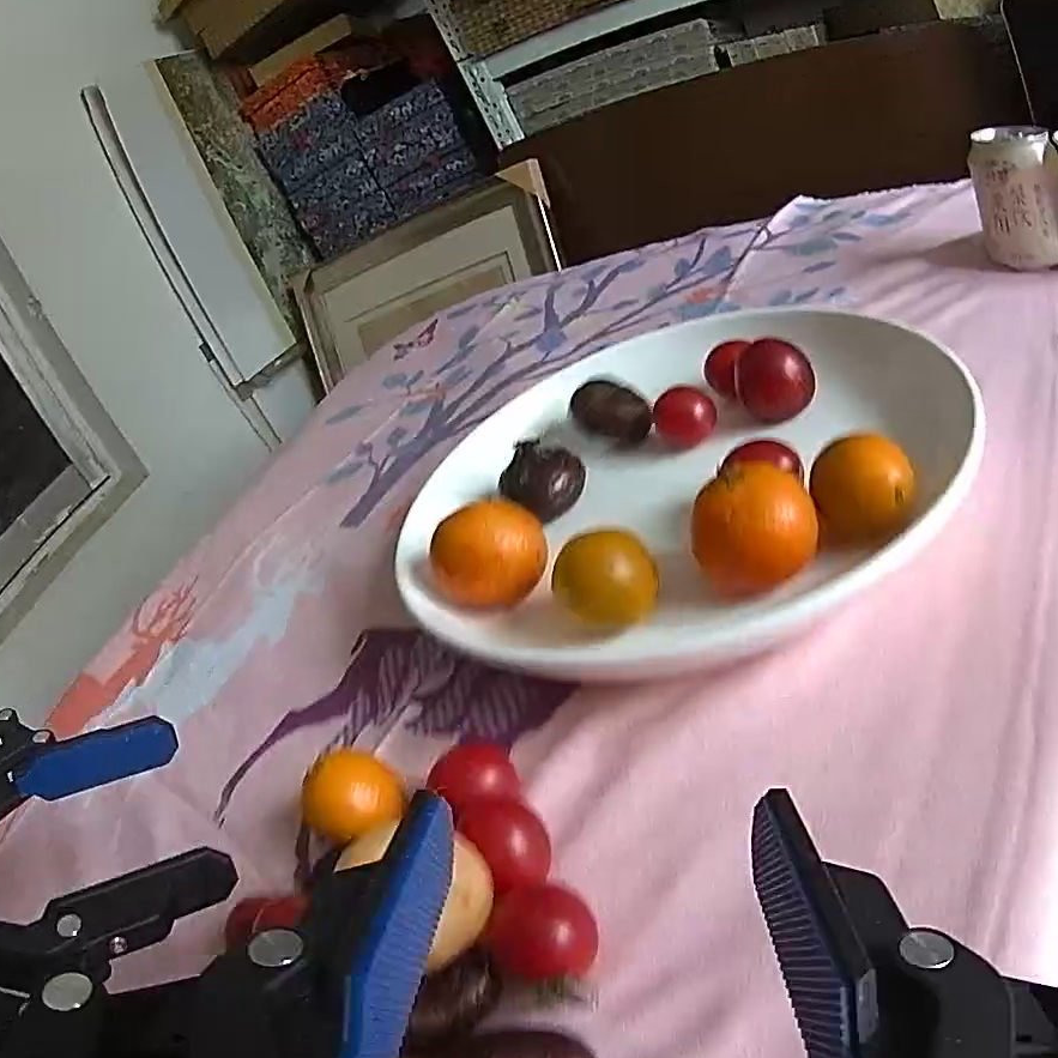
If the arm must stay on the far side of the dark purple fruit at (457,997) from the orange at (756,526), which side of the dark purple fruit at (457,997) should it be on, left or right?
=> left
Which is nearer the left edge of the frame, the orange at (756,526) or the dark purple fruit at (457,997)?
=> the dark purple fruit
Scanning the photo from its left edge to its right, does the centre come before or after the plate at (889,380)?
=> before
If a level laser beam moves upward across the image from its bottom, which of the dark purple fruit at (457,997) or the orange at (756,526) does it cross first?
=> the dark purple fruit
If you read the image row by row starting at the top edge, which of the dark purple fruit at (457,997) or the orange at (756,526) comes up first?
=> the orange
